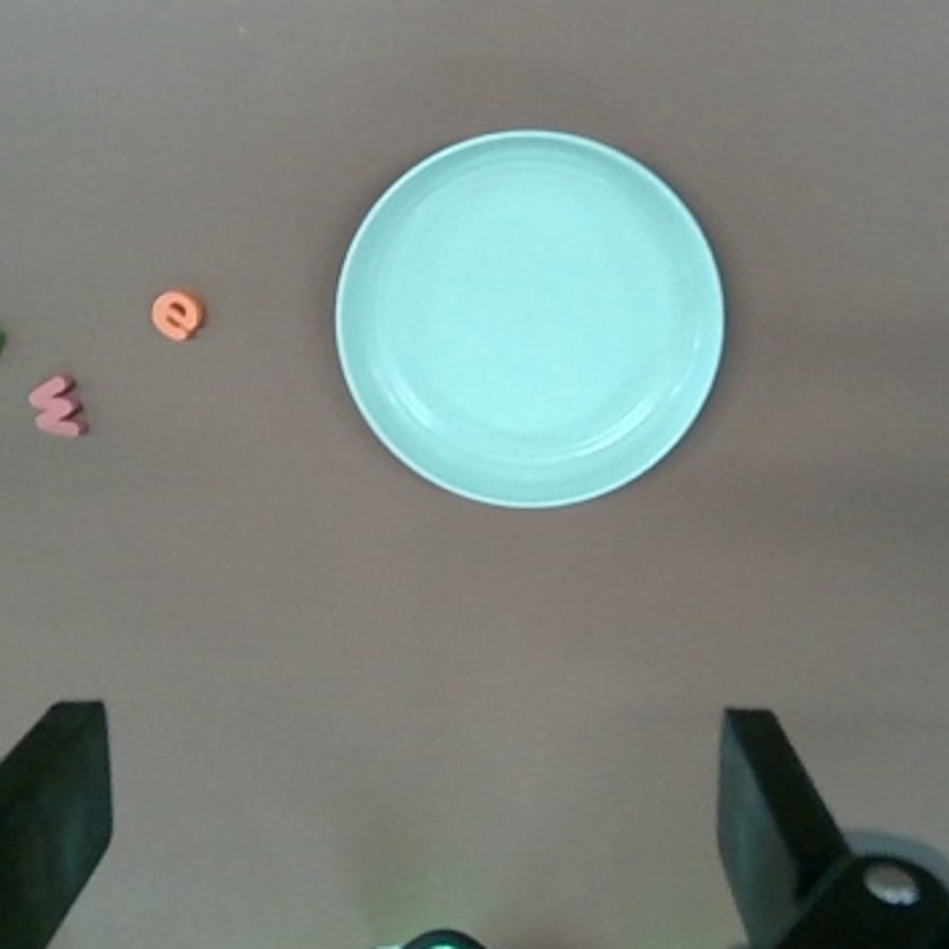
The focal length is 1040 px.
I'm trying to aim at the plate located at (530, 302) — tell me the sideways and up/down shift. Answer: right by 34 millimetres; up by 42 millimetres
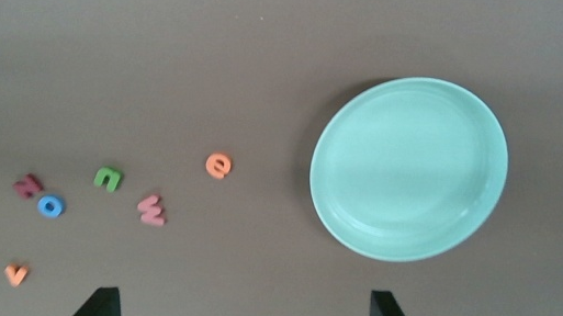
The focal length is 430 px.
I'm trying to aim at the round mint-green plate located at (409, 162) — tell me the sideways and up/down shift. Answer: right by 152 millimetres; up by 9 millimetres
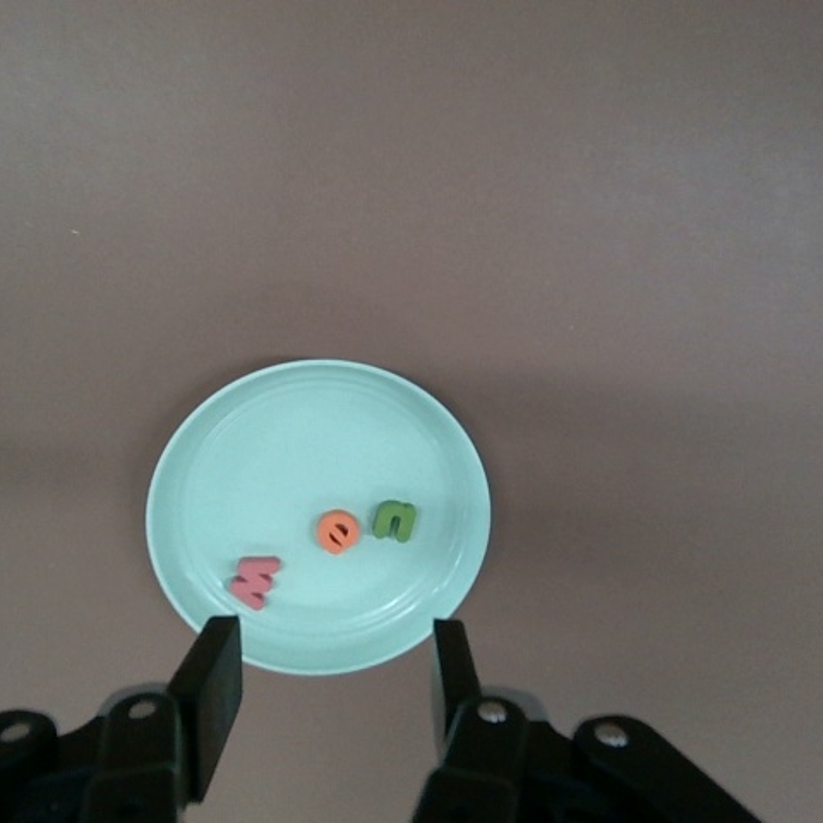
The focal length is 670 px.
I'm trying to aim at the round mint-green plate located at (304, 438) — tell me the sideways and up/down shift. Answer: left by 33 millimetres; up by 19 millimetres
